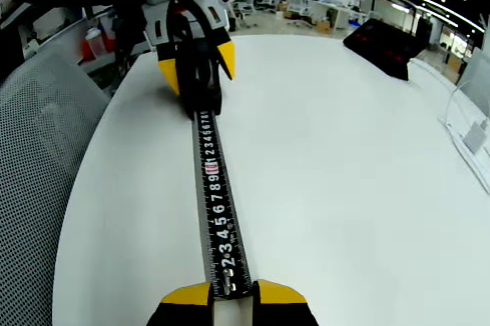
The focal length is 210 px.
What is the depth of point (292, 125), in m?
0.229
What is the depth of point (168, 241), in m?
0.152
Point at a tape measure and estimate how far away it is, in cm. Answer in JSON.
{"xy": [229, 278], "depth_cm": 11.9}
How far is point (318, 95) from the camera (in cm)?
27.2
